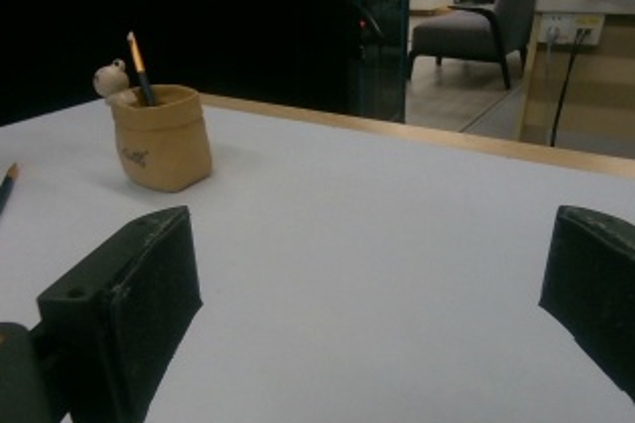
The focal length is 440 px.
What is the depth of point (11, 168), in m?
0.433
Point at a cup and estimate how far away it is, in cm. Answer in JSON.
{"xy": [160, 131], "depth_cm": 36.1}
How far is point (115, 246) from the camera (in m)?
0.082
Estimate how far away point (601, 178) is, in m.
0.378
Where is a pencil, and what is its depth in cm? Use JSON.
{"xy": [7, 186], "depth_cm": 40.5}
